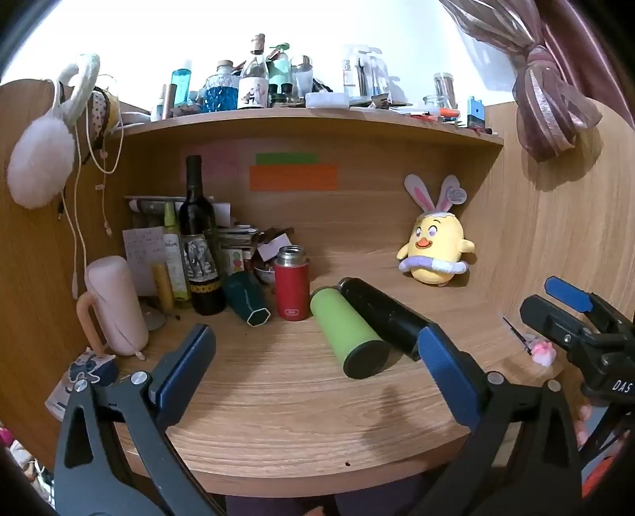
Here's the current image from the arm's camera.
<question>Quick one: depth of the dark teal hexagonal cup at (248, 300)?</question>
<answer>39.9 centimetres</answer>
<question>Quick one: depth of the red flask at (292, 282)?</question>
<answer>40.2 centimetres</answer>
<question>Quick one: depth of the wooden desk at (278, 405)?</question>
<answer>25.4 centimetres</answer>
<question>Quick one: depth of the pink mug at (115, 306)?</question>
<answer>25.7 centimetres</answer>
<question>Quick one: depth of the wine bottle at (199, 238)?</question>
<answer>38.0 centimetres</answer>
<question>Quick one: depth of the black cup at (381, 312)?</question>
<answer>36.5 centimetres</answer>
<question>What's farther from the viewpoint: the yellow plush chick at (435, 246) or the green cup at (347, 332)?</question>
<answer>the yellow plush chick</answer>
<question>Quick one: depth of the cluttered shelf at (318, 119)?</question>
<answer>34.1 centimetres</answer>
